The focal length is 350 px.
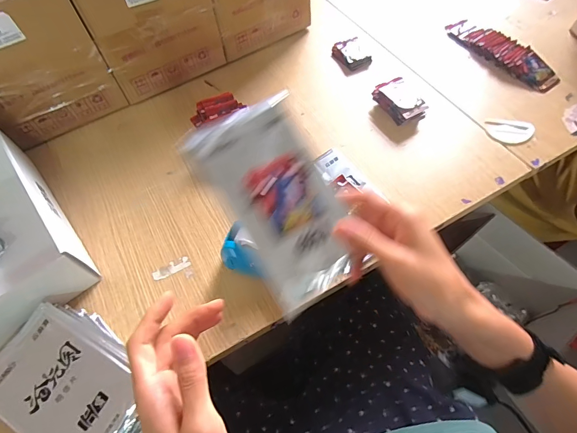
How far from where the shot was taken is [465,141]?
56.4cm

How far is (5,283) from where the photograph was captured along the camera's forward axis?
47.2 cm

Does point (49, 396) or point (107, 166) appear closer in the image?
point (49, 396)

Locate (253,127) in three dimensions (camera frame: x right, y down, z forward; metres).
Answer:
(-0.032, -0.081, 0.323)

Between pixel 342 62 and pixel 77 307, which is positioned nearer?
pixel 77 307

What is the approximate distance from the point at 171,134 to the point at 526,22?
2.412 ft

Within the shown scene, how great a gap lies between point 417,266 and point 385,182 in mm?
269

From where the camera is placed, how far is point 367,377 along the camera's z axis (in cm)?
53.1

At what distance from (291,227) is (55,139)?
53.2 centimetres

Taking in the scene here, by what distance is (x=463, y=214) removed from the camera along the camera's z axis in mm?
502

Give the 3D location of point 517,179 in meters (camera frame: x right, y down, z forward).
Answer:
(0.342, -0.055, 0.527)

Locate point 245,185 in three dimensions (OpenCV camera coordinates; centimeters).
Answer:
(-3.8, -2.7, 31.4)

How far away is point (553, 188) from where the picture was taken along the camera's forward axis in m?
0.86

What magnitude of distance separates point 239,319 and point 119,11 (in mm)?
485

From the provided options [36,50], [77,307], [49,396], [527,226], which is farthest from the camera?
[527,226]

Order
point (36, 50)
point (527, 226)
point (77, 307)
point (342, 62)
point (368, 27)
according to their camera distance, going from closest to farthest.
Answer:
point (77, 307)
point (36, 50)
point (342, 62)
point (368, 27)
point (527, 226)

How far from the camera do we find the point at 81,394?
0.37m

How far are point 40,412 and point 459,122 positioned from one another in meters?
0.69

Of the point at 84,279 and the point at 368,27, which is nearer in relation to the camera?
the point at 84,279

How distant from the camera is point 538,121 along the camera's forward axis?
1.900 ft

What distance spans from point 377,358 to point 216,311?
1.126 feet

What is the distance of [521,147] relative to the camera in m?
0.55

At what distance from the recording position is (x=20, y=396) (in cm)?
37.1
